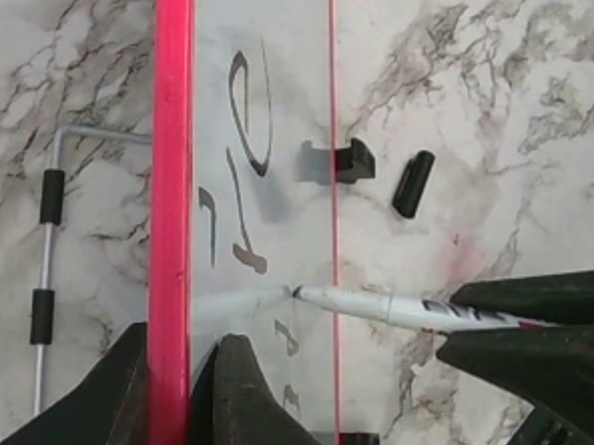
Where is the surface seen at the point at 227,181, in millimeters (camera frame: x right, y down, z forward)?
(-14, -8, 155)

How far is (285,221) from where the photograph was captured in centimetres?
23.3

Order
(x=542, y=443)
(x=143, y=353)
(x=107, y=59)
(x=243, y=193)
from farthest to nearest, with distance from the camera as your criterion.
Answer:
(x=542, y=443)
(x=107, y=59)
(x=243, y=193)
(x=143, y=353)

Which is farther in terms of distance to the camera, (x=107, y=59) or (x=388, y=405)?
(x=388, y=405)

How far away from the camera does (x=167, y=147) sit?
12.3 centimetres

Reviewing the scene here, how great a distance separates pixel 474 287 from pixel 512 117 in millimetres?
302

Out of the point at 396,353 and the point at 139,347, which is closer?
the point at 139,347

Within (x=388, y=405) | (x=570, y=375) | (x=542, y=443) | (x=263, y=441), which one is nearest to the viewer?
(x=263, y=441)

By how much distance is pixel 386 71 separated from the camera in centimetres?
48.0

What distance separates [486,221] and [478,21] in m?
0.132

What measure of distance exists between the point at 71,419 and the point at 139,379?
0.020 m

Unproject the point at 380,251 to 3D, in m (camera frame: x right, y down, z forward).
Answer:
(0.046, 0.017, 0.453)

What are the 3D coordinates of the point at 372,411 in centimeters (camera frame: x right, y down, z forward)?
(4.0, 10.3, 43.0)

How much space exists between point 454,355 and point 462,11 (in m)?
0.337

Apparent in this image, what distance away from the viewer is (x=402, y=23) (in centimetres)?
49.3

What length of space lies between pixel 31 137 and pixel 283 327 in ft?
0.691

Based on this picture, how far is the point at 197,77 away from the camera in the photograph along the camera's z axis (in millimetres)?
134

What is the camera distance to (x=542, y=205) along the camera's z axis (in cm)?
51.5

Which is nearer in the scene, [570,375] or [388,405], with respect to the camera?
[570,375]

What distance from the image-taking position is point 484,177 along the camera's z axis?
49.9 centimetres

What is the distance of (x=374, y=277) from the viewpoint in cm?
44.8

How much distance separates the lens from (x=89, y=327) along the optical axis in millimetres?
368

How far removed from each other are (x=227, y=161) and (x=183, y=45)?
3.4 centimetres
